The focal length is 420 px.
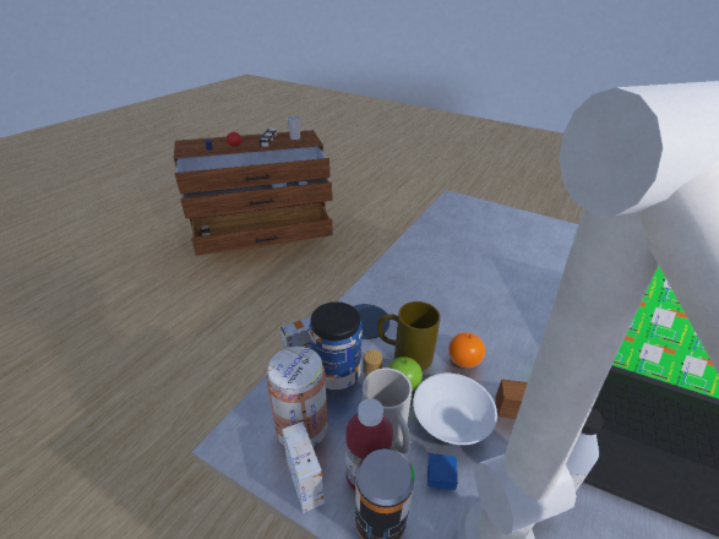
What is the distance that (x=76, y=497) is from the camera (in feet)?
4.484

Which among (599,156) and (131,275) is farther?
(131,275)

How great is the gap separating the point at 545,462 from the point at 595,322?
0.160 meters

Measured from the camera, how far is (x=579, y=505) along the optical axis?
557 millimetres

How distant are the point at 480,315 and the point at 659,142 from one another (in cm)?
68.8

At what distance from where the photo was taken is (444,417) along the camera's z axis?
2.167ft

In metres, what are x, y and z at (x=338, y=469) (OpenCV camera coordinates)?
(-0.029, 0.286, 0.595)

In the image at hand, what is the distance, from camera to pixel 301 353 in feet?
1.889

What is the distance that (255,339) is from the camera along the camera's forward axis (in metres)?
1.930

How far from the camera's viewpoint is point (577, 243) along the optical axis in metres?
0.271

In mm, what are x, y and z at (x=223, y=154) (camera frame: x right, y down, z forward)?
(-723, -609, 2258)

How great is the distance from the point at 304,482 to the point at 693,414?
2.048 ft

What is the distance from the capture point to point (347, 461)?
550 mm

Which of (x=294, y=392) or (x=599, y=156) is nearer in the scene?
(x=599, y=156)

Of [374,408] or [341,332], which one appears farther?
[341,332]

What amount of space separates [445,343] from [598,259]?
55.7cm

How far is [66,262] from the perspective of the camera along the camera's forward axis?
2.380 m
